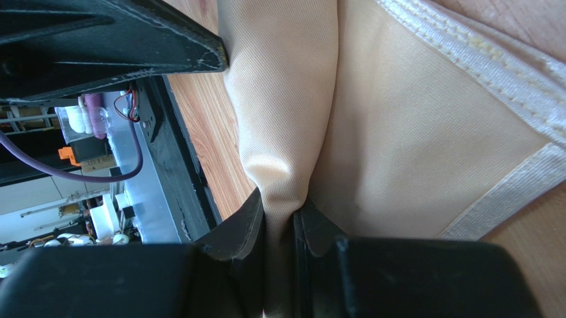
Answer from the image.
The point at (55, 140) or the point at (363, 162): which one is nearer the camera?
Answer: the point at (363, 162)
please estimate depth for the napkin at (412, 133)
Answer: 9.7 centimetres
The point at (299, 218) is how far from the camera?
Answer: 9.8 centimetres
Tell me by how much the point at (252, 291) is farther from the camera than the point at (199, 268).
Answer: 3.7 centimetres
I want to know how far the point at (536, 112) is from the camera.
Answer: 7.0 centimetres
